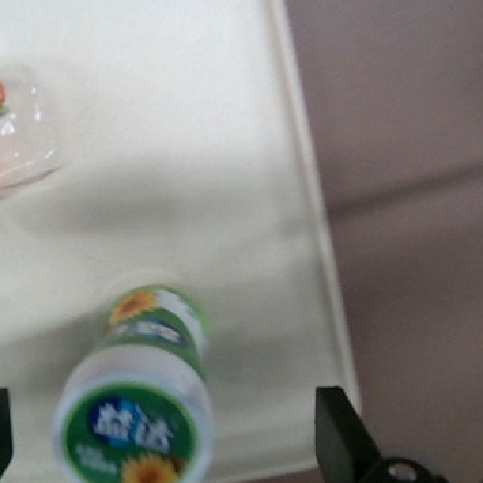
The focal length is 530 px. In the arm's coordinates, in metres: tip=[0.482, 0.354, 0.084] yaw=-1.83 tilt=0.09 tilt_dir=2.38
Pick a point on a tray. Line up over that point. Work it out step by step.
Tray: at (142, 4)
Where the gripper would land: (175, 355)
Error right in the image ≈ -0.018 m
Error up in the image ≈ 0.125 m
Image right, in the arm's axes = (cos(yaw), sin(yaw)) = (cos(-1.83), sin(-1.83)) = (-0.256, -0.967)
Image up, in the arm's axes = (-sin(yaw), cos(yaw)) = (0.967, -0.256)
Move = error right · image right + error up · image up = -0.018 · (-0.256, -0.967) + 0.125 · (0.967, -0.256) = (0.125, -0.015) m
Goal = tip + move = (0.482, 0.354) + (0.125, -0.015) = (0.607, 0.339) m
Distance to move = √(0.125² + (-0.015)²) = 0.126 m
Lined up before moving (within 0.02 m)? 0.126 ≥ 0.02, so no
